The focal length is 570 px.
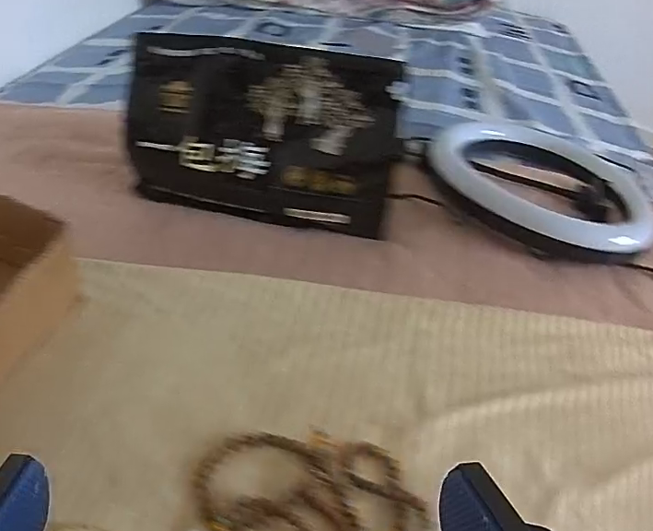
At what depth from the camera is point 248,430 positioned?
0.32 m

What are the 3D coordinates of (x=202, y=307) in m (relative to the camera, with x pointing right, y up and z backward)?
(-0.087, -0.029, -0.391)

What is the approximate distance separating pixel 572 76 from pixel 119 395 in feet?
3.37

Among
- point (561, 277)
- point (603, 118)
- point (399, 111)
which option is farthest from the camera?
point (603, 118)

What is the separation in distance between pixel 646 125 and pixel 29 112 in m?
1.70

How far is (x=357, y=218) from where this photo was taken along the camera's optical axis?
0.47 metres

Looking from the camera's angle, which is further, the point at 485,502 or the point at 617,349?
the point at 617,349

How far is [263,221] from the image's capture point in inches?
19.08

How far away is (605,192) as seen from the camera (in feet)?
1.85

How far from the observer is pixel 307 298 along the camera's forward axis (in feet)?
1.34

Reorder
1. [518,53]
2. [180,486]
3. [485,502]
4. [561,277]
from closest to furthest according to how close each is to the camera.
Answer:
[485,502] < [180,486] < [561,277] < [518,53]

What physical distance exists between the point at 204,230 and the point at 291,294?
11.0 cm

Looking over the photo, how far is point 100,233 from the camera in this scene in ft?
1.49

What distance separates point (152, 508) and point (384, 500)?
0.13m

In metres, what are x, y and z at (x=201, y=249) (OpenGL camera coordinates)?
(-0.100, 0.013, -0.448)

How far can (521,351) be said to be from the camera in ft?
1.27

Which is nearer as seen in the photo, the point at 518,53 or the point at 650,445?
the point at 650,445

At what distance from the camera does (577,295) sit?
0.45m

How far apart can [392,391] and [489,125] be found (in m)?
0.41

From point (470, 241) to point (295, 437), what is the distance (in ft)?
0.84

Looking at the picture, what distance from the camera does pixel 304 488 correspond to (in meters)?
0.29

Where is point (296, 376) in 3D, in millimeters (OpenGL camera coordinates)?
(-19, -70, -352)

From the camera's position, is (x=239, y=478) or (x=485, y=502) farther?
(x=239, y=478)
